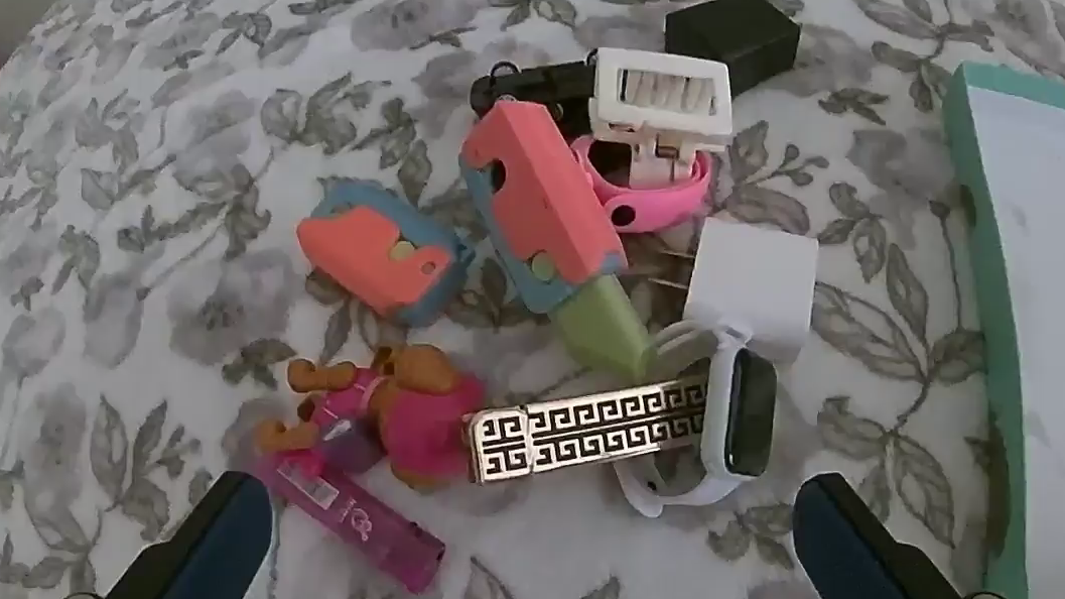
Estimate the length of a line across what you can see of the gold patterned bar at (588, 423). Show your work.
Physical size ≈ 1.9 cm
Opposite edges: (584, 396), (595, 462)
Size in pixels = √((595 − 584)² + (462 − 396)²) = 67 px
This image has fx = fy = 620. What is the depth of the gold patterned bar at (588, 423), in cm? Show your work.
Distance = focal length × physical size ÷ size in pixels = 620 × 1.9 ÷ 67 = 17.6 cm
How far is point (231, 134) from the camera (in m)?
0.310
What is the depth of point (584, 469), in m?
0.201
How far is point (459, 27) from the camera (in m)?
0.309
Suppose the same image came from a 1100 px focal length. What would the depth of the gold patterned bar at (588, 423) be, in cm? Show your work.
Distance = focal length × physical size ÷ size in pixels = 1100 × 1.9 ÷ 67 = 31.2 cm
